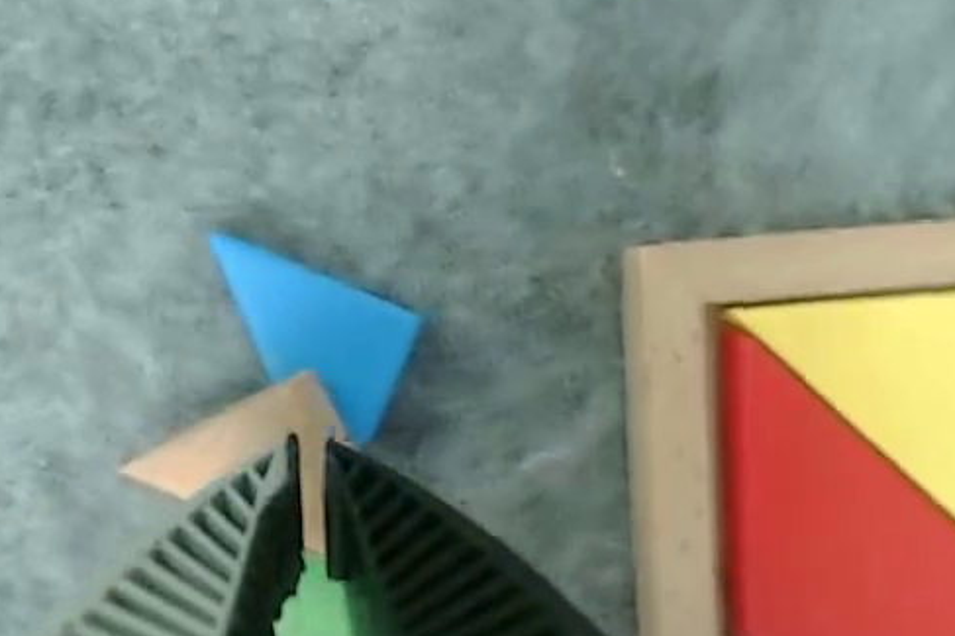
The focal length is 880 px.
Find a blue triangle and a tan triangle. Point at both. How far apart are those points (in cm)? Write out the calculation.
Blue triangle: at (312, 322), depth ≈ 13.3 cm
Tan triangle: at (255, 424), depth ≈ 12.8 cm
Gap across the image ≈ 1.7 cm
Depth gap = 13.3 - 12.8 = 0.5 cm
Total distance = √(gap across the image² + depth gap²) = √(1.7² + 0.5²) = 1.8 cm
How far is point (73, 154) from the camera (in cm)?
13.8
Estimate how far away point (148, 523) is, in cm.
14.3
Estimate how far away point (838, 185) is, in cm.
14.4
